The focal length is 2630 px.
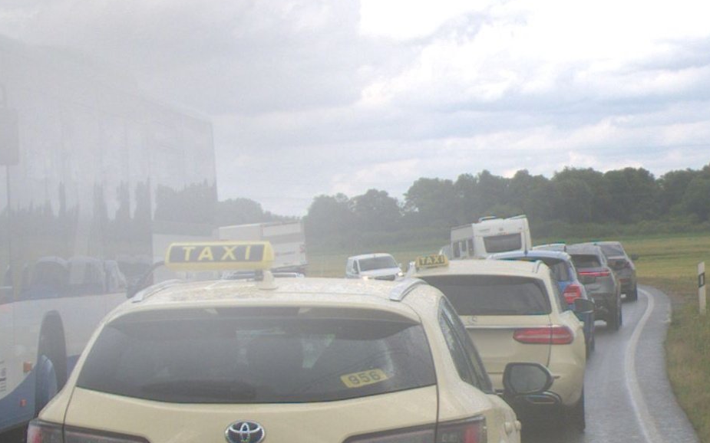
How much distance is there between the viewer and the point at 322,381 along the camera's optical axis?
1024cm

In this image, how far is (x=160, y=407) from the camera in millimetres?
8463

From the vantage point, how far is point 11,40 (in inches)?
704

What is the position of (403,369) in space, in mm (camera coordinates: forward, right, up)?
(9031, 167, -504)

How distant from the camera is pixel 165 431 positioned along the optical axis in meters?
8.33

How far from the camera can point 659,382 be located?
2978 cm

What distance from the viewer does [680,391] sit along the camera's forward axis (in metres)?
27.9

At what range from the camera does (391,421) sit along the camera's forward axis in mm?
8346

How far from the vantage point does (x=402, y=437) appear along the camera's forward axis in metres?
8.31

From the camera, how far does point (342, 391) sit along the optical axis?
1023 cm
